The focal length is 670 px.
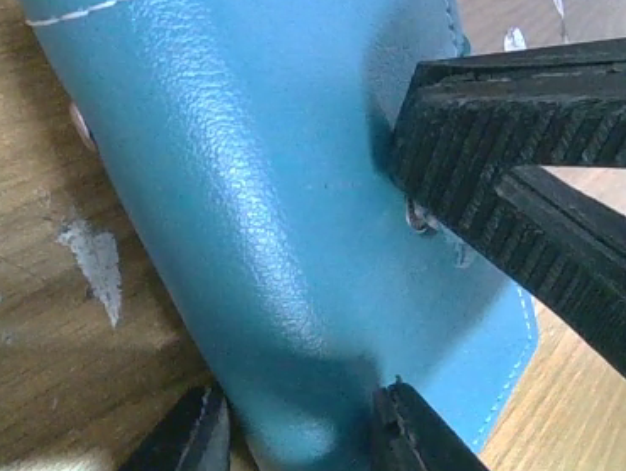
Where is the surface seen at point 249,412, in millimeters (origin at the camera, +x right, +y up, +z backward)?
(-8, -23, -88)

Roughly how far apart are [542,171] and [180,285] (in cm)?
6.1

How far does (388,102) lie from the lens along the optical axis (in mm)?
95

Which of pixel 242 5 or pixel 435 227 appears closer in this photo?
pixel 242 5

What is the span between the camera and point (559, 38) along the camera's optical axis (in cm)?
19.9

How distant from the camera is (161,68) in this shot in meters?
0.065

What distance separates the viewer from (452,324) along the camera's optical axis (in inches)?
4.49

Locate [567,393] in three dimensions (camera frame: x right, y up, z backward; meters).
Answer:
(0.082, -0.051, -0.221)

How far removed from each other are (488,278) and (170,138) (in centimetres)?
7.6

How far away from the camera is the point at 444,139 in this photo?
0.293 ft

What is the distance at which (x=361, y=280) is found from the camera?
0.092 m

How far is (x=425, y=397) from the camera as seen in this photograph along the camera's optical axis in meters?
0.109

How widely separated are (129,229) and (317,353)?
0.029 metres

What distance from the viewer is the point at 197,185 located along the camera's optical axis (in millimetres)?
71

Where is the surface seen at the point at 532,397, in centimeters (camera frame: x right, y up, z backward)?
(6.3, -4.6, -19.7)

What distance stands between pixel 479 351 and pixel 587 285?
3.3 cm

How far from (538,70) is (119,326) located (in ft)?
0.216

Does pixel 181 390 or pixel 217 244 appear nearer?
pixel 217 244

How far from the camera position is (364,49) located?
9.0 centimetres

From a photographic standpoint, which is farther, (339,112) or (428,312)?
(428,312)
